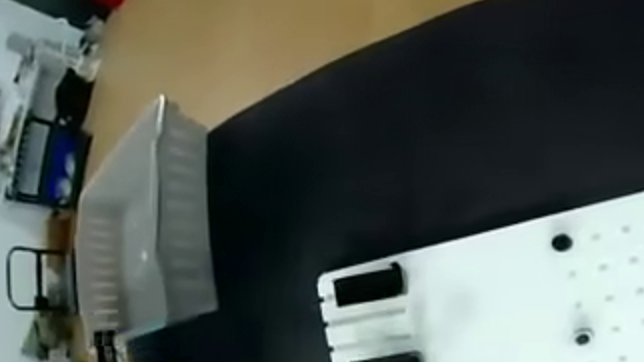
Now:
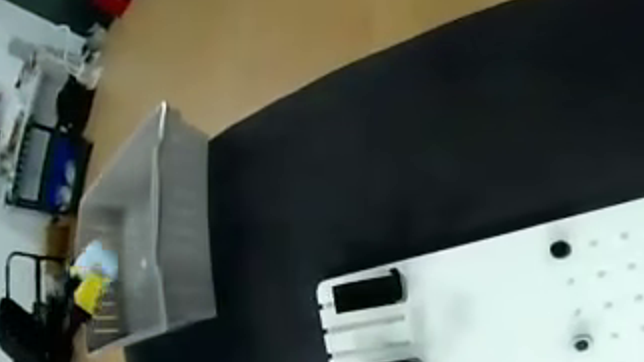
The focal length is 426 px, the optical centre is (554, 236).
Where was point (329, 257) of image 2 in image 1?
[330, 249]
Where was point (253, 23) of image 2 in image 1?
[251, 13]
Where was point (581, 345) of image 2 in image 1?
[581, 338]
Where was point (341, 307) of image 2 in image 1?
[342, 300]
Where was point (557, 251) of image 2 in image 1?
[558, 244]
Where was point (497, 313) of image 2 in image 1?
[498, 306]
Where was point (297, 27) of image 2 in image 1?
[296, 16]
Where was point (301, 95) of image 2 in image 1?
[299, 87]
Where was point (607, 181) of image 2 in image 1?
[608, 173]
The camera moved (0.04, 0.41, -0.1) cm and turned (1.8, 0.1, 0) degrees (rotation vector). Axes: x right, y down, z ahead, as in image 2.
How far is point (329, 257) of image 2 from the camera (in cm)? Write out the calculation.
In image 1: (330, 249)
Lens distortion: too large to triangulate
Depth ~ 30.6 cm
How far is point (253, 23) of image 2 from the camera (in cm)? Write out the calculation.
In image 1: (251, 13)
Lens distortion: too large to triangulate
Depth ~ 138.8 cm
